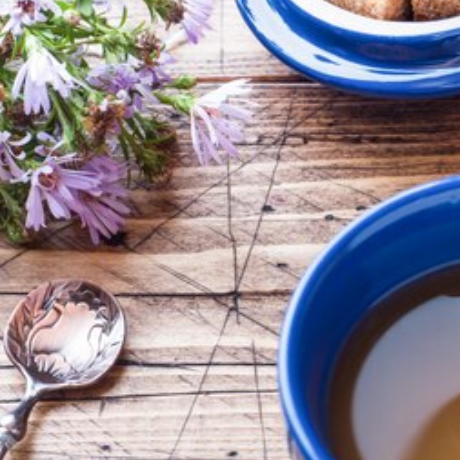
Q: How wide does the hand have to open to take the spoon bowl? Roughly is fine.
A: 3 centimeters
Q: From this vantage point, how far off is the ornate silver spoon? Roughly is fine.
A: 52 centimeters
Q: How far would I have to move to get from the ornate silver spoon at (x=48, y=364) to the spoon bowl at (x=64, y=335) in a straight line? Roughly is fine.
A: 1 centimeter
